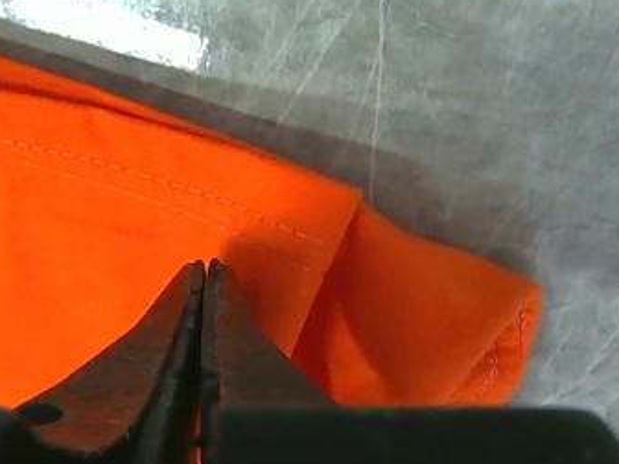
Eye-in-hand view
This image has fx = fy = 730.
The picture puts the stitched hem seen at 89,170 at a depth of 16.4cm.
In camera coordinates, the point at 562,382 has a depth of 18.2cm.
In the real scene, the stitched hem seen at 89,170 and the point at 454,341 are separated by 8.9cm, point to point.
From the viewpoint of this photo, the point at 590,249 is 16.2cm away.
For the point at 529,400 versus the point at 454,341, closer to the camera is the point at 454,341.
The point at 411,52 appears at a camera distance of 14.6cm.
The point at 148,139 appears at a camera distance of 15.9cm.
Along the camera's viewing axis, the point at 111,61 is 16.0cm out.
